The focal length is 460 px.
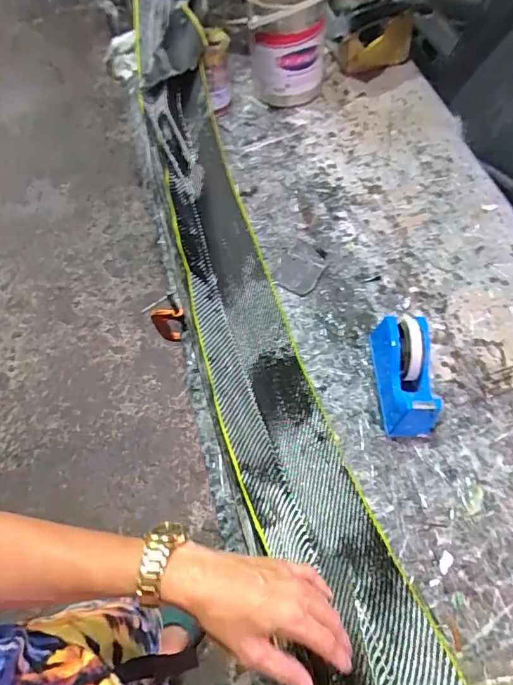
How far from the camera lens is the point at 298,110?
3.454 ft

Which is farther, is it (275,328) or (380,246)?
(380,246)

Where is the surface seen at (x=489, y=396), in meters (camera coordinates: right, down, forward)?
(0.339, 0.078, 0.669)

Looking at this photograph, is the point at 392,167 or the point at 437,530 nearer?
the point at 437,530

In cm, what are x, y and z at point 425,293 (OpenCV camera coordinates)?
(28.1, -8.2, 76.4)

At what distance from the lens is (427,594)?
1.792 ft

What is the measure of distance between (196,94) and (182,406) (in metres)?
0.969

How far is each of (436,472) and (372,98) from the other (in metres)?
0.830

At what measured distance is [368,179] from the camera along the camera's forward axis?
910 millimetres

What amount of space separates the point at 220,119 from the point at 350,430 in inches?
30.52

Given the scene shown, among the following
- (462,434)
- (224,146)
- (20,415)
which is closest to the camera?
(462,434)

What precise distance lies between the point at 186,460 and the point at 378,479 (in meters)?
0.939

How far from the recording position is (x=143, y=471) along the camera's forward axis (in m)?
1.467

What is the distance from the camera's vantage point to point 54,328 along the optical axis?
1781mm

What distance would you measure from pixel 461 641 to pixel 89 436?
50.50 inches

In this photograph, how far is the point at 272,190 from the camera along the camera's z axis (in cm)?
91.9

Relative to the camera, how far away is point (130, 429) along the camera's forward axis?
4.994 feet

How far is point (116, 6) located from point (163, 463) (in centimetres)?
145.9

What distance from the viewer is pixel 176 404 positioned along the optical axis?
1550 millimetres

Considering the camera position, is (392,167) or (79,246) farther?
(79,246)

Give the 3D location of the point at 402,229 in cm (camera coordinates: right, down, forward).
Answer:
(26.7, -20.7, 84.1)

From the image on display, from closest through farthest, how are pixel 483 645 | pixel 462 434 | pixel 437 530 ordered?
pixel 483 645 → pixel 437 530 → pixel 462 434

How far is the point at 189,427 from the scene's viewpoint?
1498mm
